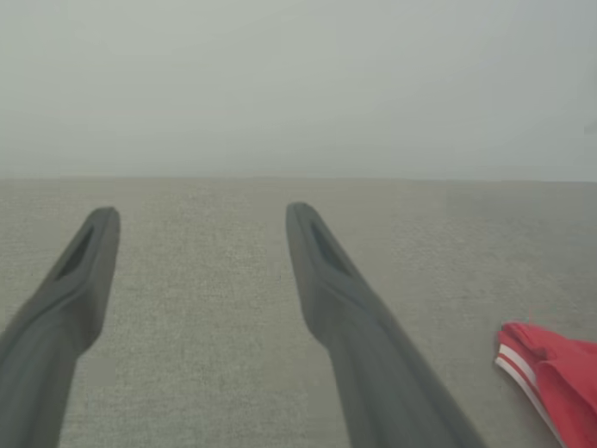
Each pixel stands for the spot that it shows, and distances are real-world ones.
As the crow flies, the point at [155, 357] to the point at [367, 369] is 8.1 in.
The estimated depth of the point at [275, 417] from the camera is 9.1 in.
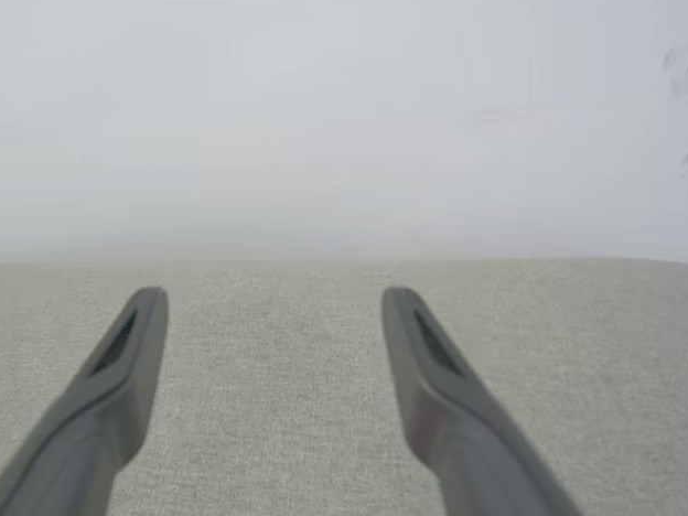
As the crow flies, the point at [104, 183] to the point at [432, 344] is 23.5 in.
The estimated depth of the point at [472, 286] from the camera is 16.7 in.
